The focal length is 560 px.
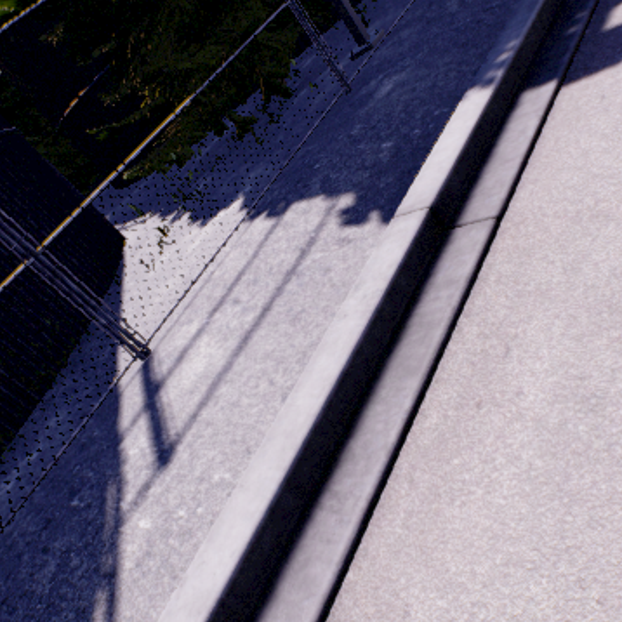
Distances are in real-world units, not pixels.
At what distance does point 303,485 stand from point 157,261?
21.7ft

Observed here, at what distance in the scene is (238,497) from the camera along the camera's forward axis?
289cm

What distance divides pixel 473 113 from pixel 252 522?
3.61 meters

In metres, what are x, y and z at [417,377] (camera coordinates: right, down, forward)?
(0.58, 0.37, 3.05)

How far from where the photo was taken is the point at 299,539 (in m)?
2.72

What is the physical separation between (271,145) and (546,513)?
833 cm

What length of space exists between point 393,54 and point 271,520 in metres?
7.81

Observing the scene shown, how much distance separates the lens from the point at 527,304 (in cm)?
305

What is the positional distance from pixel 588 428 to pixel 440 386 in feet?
2.74

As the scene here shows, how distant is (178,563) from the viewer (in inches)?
140

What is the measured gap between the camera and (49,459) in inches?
219

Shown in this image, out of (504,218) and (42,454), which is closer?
(504,218)

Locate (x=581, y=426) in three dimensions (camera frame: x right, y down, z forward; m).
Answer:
(1.12, 0.48, 2.32)

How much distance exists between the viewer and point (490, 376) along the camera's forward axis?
2.83 m

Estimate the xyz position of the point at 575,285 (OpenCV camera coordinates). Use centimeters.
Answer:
(136, -12, 293)

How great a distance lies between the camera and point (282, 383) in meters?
4.37

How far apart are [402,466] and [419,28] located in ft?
27.0

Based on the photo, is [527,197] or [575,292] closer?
[575,292]

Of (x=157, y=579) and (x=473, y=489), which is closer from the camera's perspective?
(x=473, y=489)

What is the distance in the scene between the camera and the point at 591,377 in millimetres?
2461

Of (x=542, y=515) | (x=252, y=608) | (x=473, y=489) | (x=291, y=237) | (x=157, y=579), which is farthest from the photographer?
(x=291, y=237)

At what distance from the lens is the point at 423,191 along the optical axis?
4.15 metres

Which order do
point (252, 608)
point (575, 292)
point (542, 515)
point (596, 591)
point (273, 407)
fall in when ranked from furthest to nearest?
point (273, 407)
point (575, 292)
point (252, 608)
point (542, 515)
point (596, 591)
